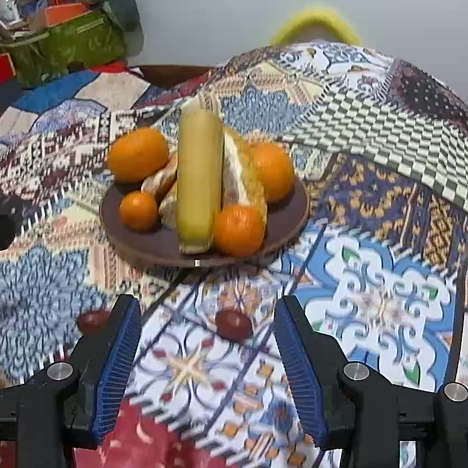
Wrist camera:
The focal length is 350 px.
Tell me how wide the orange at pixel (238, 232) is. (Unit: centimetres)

3.7

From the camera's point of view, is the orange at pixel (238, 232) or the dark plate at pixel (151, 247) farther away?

dark plate

